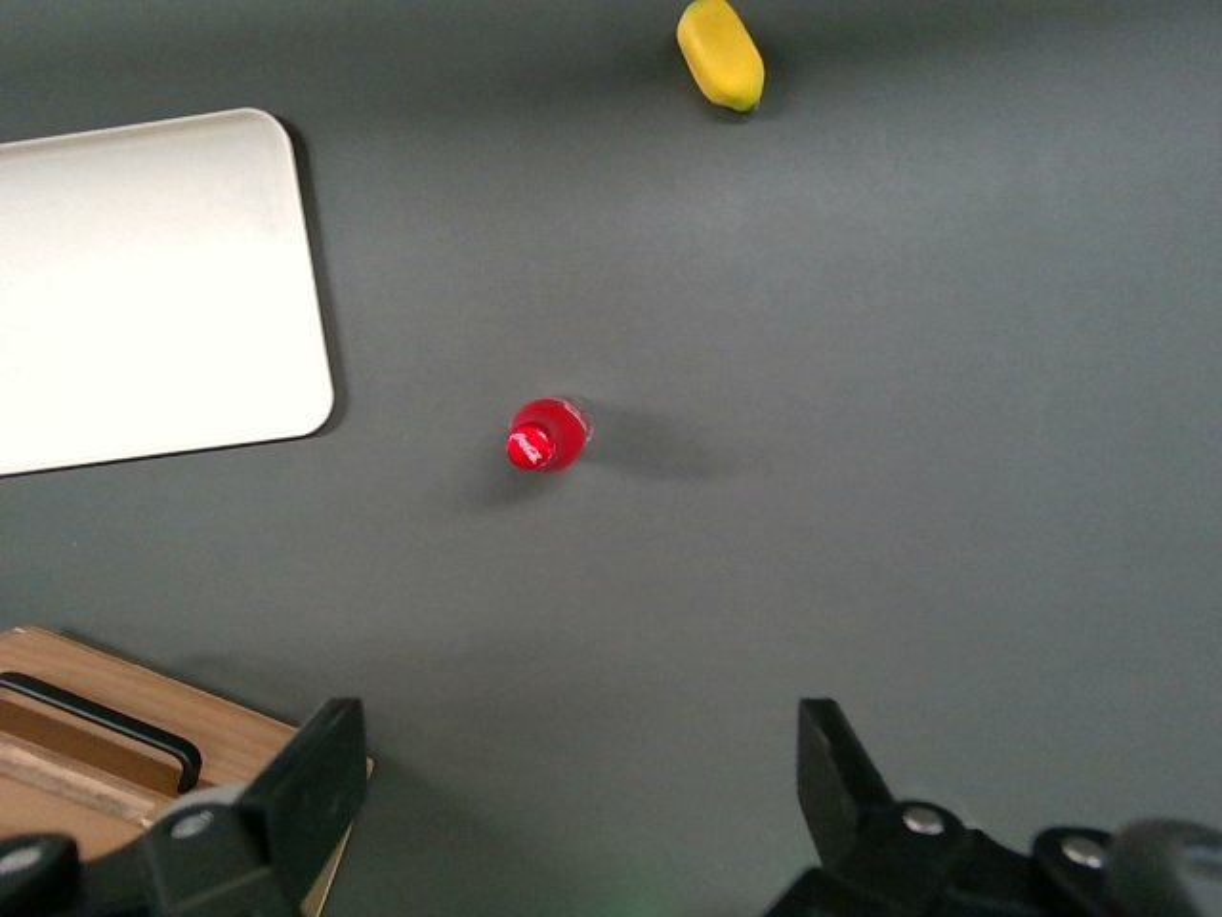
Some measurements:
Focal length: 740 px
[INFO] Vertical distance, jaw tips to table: 47.4 cm
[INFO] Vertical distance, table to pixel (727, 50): 4.9 cm
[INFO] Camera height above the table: 62.2 cm
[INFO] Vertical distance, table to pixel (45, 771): 14.6 cm
